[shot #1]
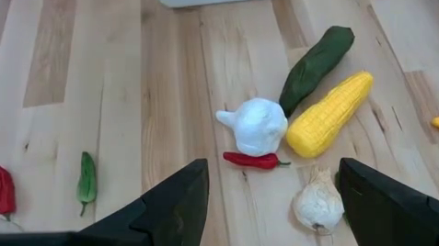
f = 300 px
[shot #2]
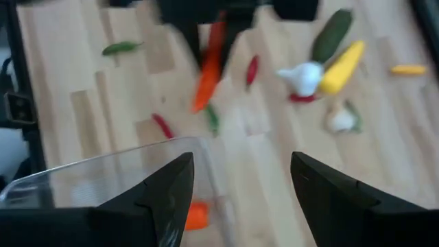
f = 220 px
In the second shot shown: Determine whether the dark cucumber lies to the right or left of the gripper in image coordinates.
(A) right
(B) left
(A) right
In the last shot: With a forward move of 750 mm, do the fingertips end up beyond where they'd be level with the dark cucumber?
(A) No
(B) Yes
(B) Yes
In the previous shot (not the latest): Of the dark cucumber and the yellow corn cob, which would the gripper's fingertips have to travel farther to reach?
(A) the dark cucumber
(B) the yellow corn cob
(A) the dark cucumber
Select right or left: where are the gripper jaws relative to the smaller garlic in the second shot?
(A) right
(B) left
(B) left
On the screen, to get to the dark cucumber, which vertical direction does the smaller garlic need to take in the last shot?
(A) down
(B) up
(B) up
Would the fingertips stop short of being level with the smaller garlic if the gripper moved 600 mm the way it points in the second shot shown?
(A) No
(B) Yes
(A) No
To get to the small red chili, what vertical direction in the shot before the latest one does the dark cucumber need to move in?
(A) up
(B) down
(B) down
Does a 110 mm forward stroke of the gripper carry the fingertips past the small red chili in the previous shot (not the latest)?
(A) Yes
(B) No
(B) No
